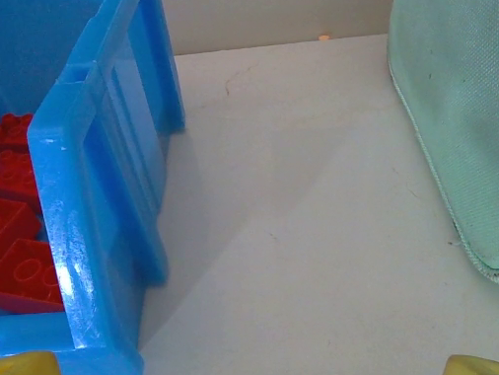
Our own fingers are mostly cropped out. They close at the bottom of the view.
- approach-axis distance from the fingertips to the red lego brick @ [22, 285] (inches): 3.1
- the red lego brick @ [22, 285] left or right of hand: left
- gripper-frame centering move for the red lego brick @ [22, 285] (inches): left: 4.2, down: 1.2
